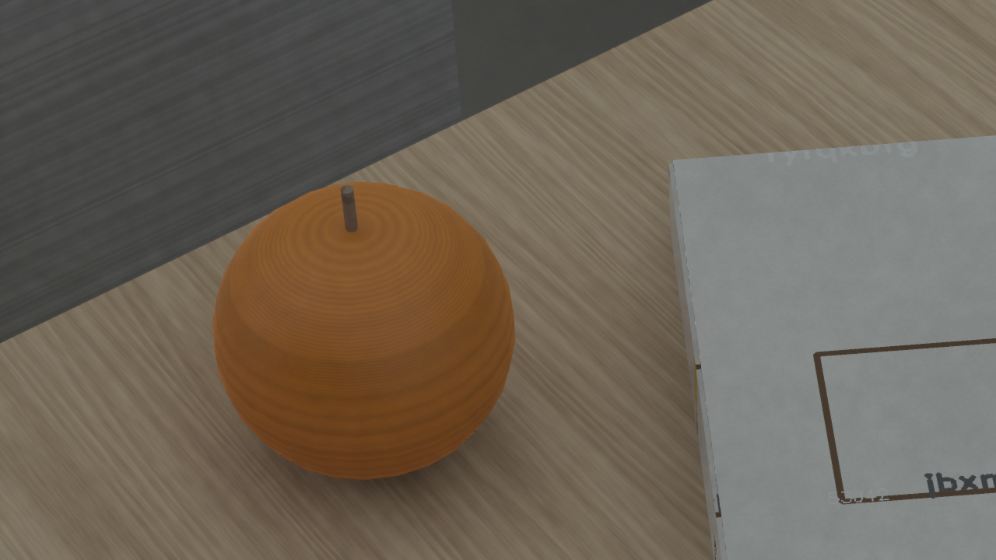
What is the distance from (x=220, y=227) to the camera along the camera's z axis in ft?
3.678

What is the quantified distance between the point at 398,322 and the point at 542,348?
2.70 inches

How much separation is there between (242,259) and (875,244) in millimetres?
133

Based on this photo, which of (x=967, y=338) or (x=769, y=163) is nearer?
(x=967, y=338)

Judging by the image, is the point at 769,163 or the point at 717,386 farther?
the point at 769,163

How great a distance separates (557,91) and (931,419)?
151 millimetres

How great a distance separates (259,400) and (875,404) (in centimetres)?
12.2

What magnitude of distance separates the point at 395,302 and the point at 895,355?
0.338 ft

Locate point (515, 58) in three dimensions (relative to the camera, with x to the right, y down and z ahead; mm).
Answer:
(11, -144, 2051)

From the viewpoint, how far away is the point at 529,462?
646 millimetres

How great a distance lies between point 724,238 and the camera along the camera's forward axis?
0.661 metres

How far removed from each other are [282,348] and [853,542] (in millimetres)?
116

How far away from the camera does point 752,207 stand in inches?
26.28

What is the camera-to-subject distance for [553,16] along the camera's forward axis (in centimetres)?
208.1

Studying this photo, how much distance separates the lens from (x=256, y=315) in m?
0.615

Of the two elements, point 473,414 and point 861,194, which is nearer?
point 473,414

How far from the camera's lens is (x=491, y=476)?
25.35 inches

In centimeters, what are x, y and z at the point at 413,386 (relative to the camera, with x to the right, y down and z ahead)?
(-1.6, 2.1, 61.1)

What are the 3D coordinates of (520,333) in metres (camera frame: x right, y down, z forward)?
(0.005, 0.011, 0.674)

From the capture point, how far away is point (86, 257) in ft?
3.580

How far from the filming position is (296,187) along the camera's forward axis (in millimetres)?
1132
